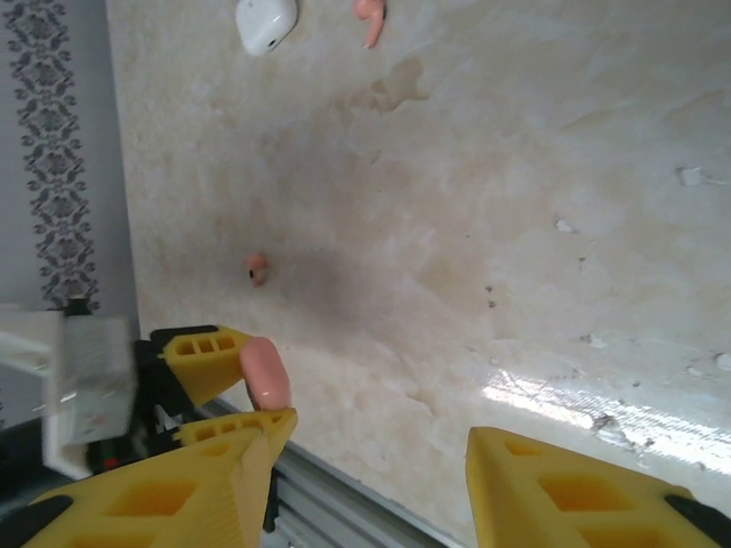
Please state the horizontal and vertical adjustment that aligns the gripper's axis with the tiny salmon-red plastic earbud at x=377, y=16. I need it in meters.
Answer: Right by 0.007 m / up by 0.097 m.
How much does the wrist need to advance for the fingertips to be even with the tiny salmon-red plastic earbud at x=377, y=16? I need it in meters.
Answer: 0.234 m.
